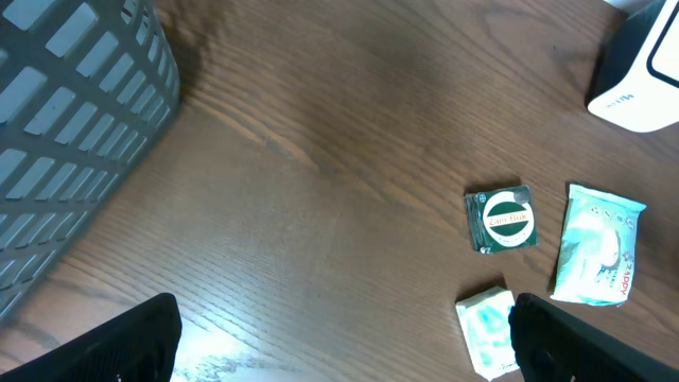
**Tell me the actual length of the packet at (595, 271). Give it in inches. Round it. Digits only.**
5

